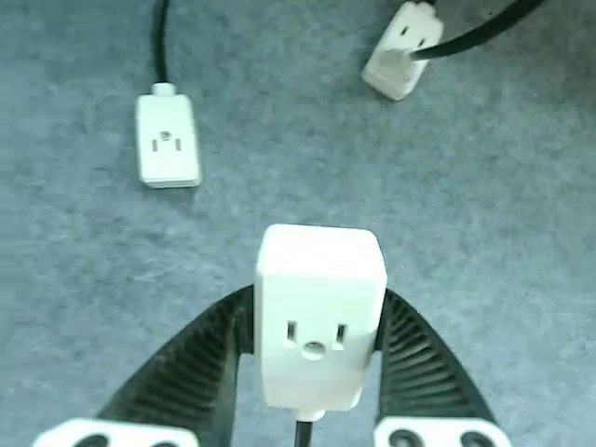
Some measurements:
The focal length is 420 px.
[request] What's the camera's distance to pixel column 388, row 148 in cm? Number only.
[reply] 26.8
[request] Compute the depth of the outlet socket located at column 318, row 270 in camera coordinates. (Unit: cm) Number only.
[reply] 10.5
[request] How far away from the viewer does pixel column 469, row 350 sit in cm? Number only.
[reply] 28.0
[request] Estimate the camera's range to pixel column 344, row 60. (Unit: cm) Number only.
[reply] 26.2
